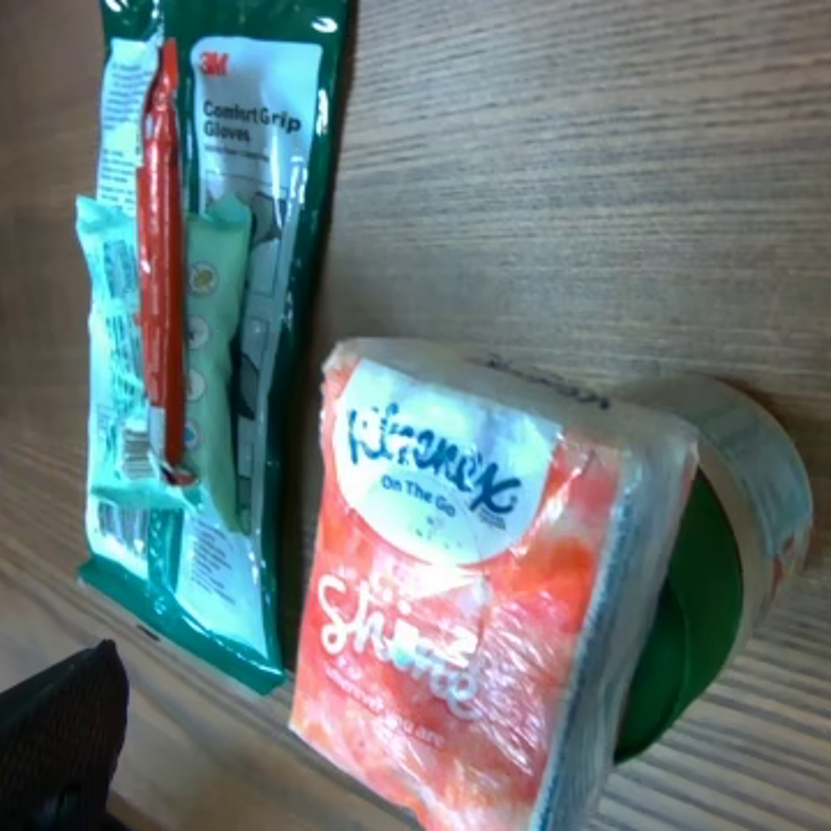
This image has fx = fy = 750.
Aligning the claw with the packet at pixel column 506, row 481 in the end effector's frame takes 0.3 cm right and 2.2 cm up.
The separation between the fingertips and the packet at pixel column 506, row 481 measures 2.7 cm.
